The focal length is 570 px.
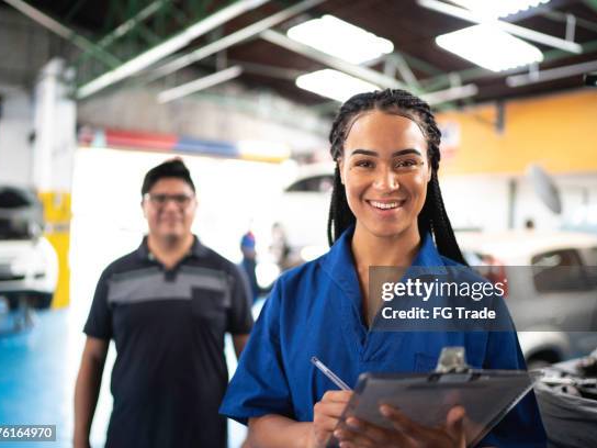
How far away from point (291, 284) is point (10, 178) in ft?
33.1

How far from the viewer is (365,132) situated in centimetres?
109

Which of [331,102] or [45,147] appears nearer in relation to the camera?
[45,147]

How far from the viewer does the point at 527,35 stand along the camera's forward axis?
739 cm

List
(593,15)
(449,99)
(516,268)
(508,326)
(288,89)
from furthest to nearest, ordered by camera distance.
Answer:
1. (288,89)
2. (449,99)
3. (593,15)
4. (516,268)
5. (508,326)

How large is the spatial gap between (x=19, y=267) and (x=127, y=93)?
225 inches

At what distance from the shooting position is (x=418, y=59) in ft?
31.8

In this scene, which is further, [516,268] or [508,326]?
[516,268]

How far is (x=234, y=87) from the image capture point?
13.2 metres

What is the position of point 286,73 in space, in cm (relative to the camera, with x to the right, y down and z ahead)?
(-23, -305, 1151)

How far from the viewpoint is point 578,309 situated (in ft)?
5.45

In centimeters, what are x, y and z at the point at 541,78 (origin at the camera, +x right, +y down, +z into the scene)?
(428, -256, 996)

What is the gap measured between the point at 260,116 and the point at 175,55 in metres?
3.92

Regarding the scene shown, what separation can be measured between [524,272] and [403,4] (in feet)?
18.1

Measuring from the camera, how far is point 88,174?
36.5ft

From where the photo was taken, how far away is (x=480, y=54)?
28.2ft

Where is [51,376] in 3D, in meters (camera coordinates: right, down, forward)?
(-2.16, 1.33, 5.02)

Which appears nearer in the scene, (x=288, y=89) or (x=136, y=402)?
(x=136, y=402)

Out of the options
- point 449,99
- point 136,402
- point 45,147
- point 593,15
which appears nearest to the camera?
point 136,402

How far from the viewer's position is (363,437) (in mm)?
891

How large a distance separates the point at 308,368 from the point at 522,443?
42cm

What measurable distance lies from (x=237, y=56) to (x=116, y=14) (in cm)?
245

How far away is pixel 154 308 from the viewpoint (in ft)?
6.20
